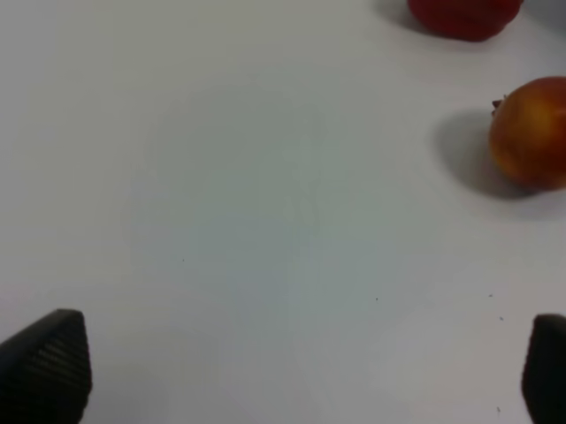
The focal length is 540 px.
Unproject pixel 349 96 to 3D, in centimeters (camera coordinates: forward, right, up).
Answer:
(46.1, 5.8, 9.6)

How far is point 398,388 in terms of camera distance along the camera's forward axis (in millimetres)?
327

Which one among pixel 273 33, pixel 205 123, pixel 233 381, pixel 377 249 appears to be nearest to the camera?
pixel 233 381

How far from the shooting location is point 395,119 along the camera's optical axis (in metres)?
0.45

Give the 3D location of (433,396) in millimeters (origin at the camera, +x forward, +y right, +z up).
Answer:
(324, 91, -112)

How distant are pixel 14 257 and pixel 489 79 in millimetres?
406

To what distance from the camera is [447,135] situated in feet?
1.44

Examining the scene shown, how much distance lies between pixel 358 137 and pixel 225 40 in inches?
6.41

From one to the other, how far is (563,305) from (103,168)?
1.124ft

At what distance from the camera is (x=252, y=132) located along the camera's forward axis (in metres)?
0.44

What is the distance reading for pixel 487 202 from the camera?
0.40 m

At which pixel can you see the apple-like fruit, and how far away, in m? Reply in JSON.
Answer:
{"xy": [531, 133], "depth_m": 0.369}

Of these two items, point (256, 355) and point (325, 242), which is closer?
point (256, 355)

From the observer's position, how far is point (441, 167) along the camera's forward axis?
16.59 inches

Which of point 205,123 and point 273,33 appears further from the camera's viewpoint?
point 273,33

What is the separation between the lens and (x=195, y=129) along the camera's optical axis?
1.444 ft

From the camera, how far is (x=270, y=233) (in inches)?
15.24

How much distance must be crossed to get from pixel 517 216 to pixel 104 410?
308 mm
